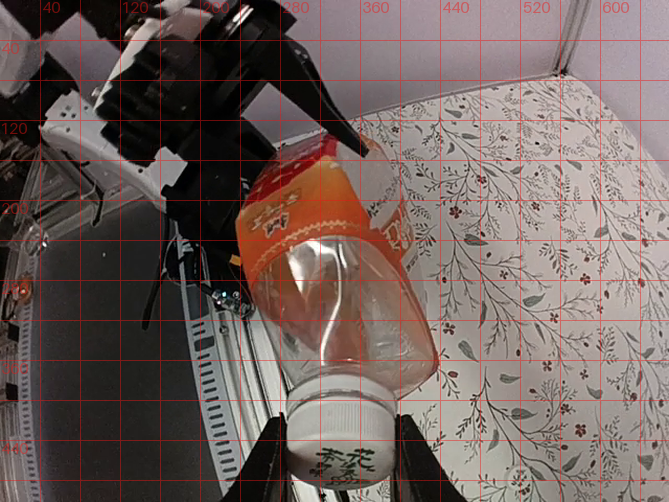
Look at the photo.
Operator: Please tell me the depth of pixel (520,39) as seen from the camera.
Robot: I'd say 22.3 inches.
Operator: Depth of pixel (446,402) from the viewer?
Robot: Pixel (446,402) sits about 14.0 inches away.
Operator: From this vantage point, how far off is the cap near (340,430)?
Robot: 3.0 inches or so.
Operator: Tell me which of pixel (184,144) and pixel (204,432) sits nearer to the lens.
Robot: The nearer one is pixel (184,144).
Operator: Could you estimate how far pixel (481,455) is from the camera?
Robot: Roughly 12.7 inches.
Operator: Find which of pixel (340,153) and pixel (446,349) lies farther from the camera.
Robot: Pixel (446,349) is the more distant one.
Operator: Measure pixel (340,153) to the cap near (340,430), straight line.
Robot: About 3.7 inches.
